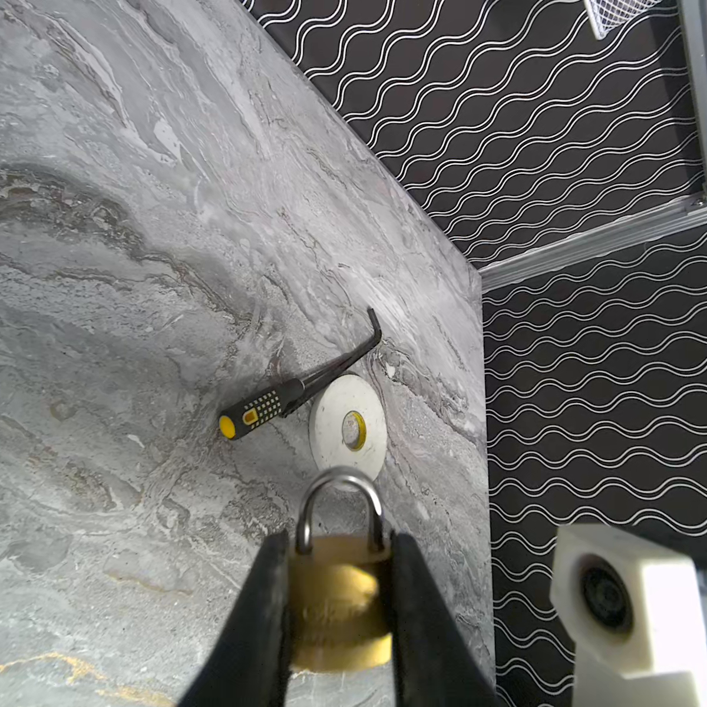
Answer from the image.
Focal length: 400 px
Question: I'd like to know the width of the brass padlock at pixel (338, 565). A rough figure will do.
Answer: Probably around 2 centimetres.

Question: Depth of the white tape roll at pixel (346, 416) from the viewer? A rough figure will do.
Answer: Looks like 45 centimetres.

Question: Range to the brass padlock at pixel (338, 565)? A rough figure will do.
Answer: Estimated at 8 centimetres.

